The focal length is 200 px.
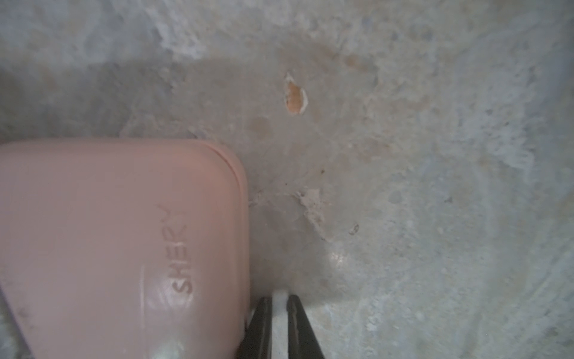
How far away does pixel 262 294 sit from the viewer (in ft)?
0.31

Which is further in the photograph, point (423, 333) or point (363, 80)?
point (423, 333)

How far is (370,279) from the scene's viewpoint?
9.3cm

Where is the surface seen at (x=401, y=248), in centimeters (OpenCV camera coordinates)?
(5.4, 2.5, 8.9)

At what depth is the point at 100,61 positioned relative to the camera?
0.225 feet

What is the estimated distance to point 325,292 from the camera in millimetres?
95

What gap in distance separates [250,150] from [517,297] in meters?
0.14

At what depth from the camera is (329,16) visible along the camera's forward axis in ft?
0.21

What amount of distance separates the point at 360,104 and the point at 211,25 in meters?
0.06

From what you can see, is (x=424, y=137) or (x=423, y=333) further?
(x=423, y=333)

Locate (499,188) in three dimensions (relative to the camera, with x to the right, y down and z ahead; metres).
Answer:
(0.089, 0.000, 0.081)

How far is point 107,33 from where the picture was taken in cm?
6.7

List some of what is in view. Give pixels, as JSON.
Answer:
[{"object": "pink case", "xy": [108, 232]}]

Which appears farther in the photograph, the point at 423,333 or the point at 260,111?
the point at 423,333

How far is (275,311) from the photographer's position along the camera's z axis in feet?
0.32

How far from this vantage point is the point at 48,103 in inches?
2.83

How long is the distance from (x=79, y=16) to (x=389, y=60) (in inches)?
4.08

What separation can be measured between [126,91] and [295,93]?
0.06 m
